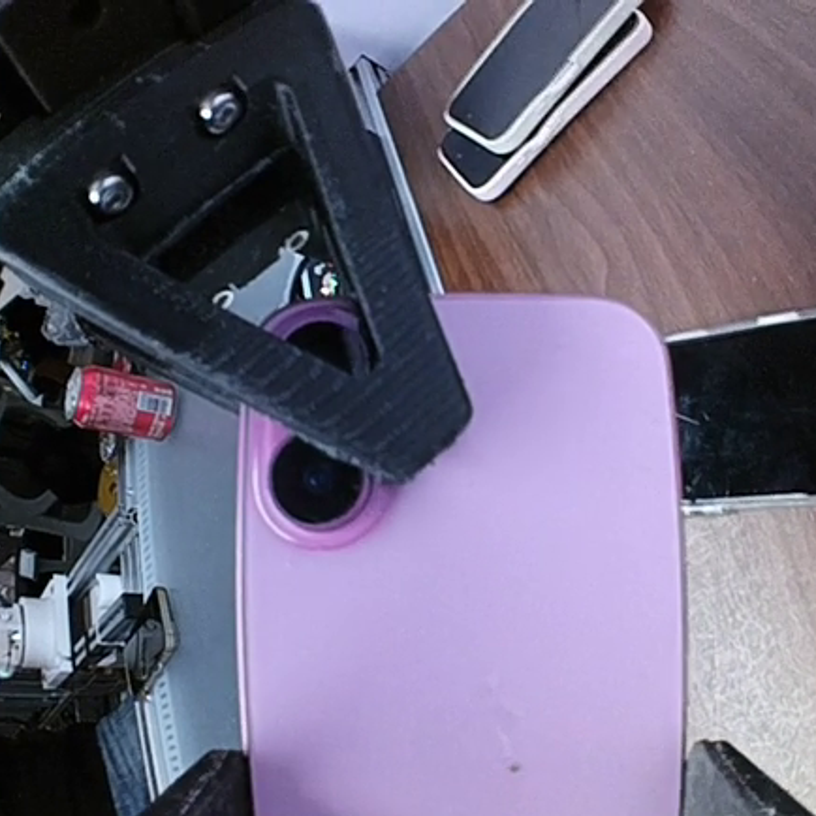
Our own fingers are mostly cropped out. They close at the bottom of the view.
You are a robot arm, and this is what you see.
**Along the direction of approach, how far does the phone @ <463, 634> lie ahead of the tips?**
10 millimetres

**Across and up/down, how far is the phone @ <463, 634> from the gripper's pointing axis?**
left by 1 millimetre and up by 25 millimetres

